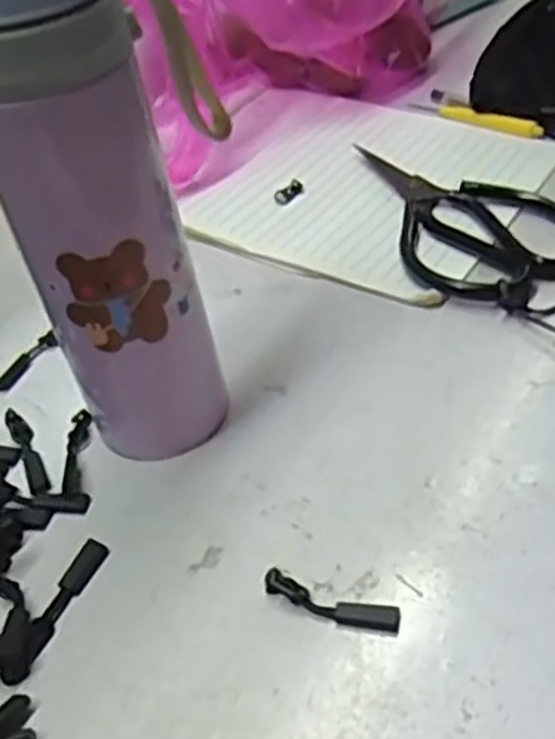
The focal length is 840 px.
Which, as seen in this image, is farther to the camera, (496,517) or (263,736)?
(496,517)

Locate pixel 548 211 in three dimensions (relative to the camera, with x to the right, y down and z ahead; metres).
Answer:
(0.159, -0.092, 0.481)

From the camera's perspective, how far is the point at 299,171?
556 millimetres

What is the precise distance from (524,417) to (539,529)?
6.2 centimetres

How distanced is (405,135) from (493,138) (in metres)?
0.06

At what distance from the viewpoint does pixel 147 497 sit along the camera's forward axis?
1.221 ft

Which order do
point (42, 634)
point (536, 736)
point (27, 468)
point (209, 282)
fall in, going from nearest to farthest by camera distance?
point (536, 736)
point (42, 634)
point (27, 468)
point (209, 282)

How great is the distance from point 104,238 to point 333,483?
13.9 centimetres

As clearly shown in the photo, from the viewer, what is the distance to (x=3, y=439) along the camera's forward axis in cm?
41.1

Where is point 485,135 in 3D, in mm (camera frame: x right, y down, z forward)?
(141, -158, 560)

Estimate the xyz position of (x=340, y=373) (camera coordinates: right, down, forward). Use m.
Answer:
(0.032, 0.002, 0.413)

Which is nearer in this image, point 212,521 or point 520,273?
point 212,521

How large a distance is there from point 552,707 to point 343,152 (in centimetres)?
38.9

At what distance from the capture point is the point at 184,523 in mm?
358

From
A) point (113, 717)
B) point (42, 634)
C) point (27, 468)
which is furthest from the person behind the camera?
point (27, 468)

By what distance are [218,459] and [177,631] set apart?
8.8 centimetres

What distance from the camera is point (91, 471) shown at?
1.275 feet

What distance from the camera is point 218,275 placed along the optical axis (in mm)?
488

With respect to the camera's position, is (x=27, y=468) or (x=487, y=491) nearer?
(x=487, y=491)

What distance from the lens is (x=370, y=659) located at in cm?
29.8

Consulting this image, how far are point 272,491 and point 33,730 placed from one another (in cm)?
12.8

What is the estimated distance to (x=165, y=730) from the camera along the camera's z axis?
0.29 metres

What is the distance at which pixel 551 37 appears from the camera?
0.54m
